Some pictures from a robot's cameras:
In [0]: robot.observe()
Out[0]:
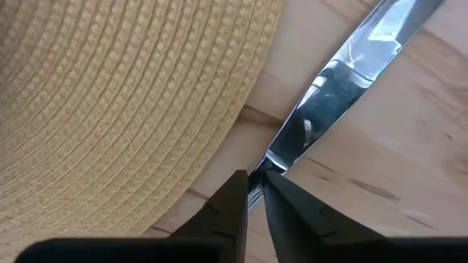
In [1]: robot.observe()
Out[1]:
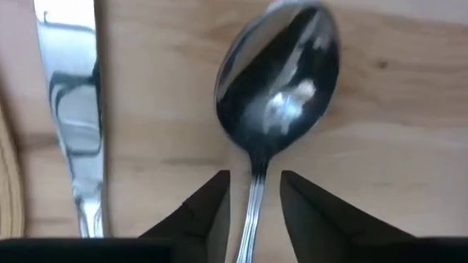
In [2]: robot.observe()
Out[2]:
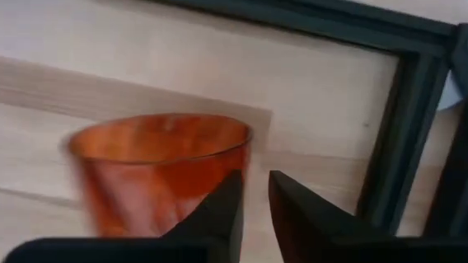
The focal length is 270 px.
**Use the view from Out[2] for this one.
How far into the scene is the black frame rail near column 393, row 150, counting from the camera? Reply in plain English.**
Close to 7 inches.

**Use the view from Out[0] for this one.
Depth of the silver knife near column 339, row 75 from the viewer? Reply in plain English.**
Roughly 4 inches.

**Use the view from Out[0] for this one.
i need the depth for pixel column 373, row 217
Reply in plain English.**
I'd estimate 5 inches.

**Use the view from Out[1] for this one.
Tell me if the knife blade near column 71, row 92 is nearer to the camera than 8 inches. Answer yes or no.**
Yes

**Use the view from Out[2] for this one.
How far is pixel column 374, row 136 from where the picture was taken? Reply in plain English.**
It's 7 inches away.

